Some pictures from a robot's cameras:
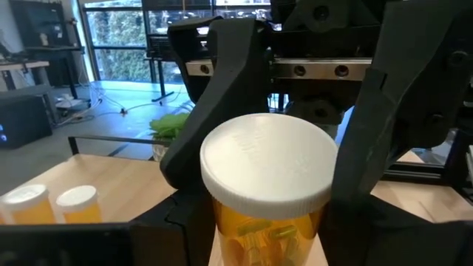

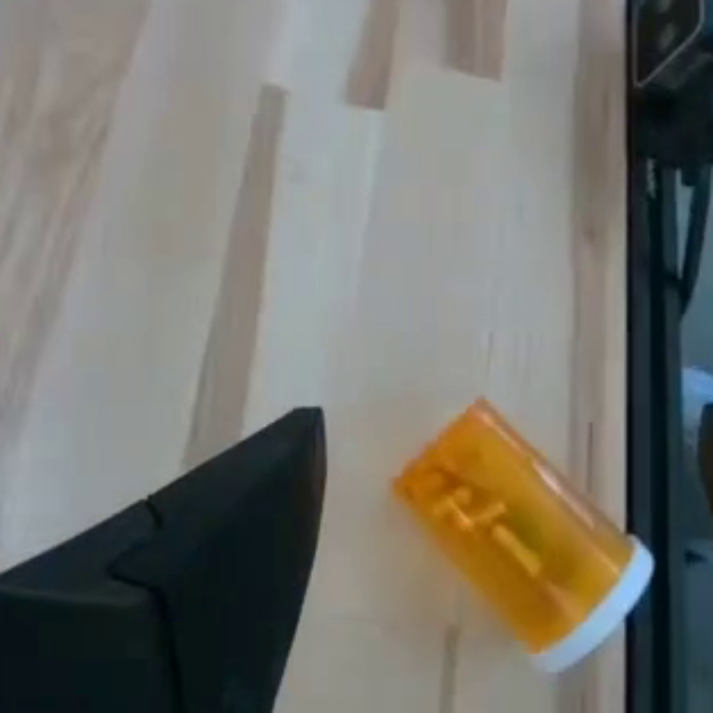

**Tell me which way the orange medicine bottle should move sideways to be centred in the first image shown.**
right

